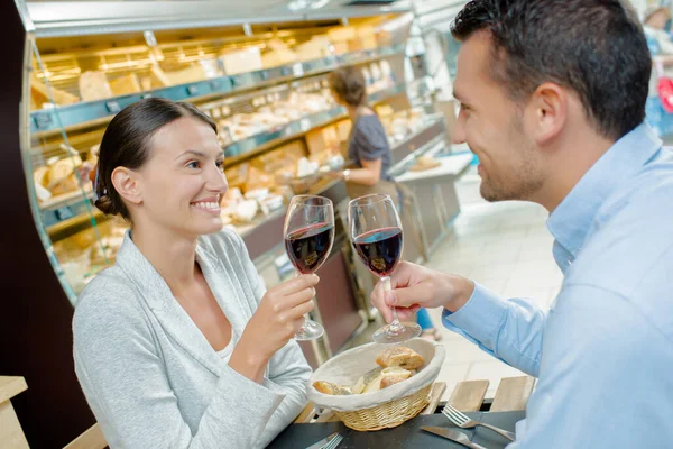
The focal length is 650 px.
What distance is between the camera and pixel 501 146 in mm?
1085

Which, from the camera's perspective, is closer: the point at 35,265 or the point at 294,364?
the point at 294,364

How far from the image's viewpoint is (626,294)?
2.49 ft

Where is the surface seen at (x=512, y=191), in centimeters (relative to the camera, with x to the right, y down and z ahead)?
(30, -6, 112)

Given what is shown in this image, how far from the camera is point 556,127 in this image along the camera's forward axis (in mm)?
986

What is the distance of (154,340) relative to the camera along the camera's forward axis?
1.52 meters

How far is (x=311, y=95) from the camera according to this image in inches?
209

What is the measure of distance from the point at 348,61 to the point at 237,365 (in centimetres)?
465

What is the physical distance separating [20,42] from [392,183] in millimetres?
2763

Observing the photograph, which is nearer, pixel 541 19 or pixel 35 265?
pixel 541 19

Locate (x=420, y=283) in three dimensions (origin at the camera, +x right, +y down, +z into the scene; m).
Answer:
(0.19, 0.13, 1.45)

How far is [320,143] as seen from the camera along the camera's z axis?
18.1ft

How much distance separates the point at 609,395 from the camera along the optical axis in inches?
29.6

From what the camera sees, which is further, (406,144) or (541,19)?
(406,144)

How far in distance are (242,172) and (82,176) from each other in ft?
5.27

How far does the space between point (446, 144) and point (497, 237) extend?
5.21 feet

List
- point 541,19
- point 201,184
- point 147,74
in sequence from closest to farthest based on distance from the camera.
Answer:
1. point 541,19
2. point 201,184
3. point 147,74

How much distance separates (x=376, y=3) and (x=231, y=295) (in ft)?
18.1

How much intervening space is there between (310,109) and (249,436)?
12.9ft

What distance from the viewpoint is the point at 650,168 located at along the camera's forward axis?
966mm

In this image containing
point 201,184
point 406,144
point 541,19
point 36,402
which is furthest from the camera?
point 406,144

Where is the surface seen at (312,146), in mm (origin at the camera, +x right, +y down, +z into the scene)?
(-201, -650, 5438)

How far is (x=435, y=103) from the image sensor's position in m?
7.71
